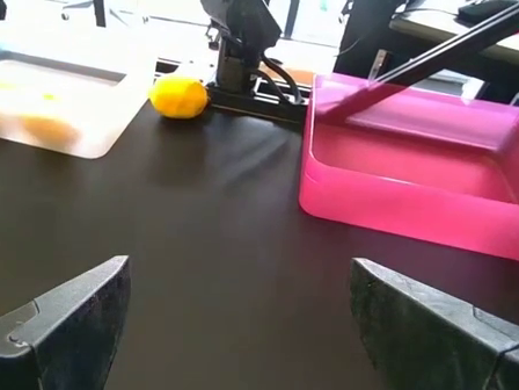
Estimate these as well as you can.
If the gripper were to line up with the pink basket @ (433, 174), would it shift left or right? -> right
Is the pink basket @ (433, 174) still farther away than 18 in along the line the tool tip is pointing? -> no
